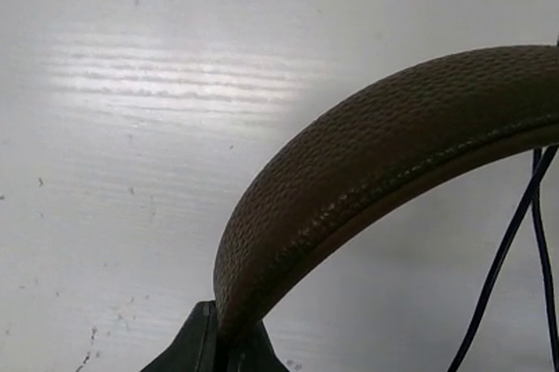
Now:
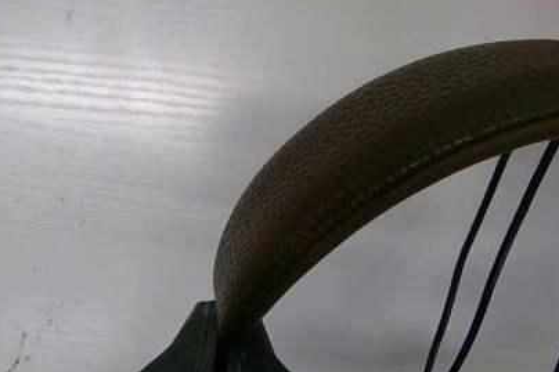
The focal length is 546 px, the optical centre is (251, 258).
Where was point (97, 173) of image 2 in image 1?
[167, 163]
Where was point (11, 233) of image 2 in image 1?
[81, 226]
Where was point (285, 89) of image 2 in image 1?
[371, 66]
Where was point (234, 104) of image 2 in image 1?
[313, 85]
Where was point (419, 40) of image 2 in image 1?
[528, 4]
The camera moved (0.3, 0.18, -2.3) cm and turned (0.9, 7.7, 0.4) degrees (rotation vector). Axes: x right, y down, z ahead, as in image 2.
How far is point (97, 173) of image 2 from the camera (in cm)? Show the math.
In image 1: (167, 163)
Lens distortion: small
Corrected for the turn = (167, 163) rotated by (-0.9, -7.7, -0.4) degrees = (89, 170)
Disparity in x = 89 − 97 = -8 px, too small to triangulate
Estimated depth ≈ 30.3 cm
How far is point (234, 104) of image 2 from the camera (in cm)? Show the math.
In image 1: (313, 85)
Lens distortion: small
Corrected for the turn = (313, 85) rotated by (-0.9, -7.7, -0.4) degrees = (238, 95)
Disparity in y = 95 − 104 = -9 px, too small to triangulate
Estimated depth ≈ 29.7 cm
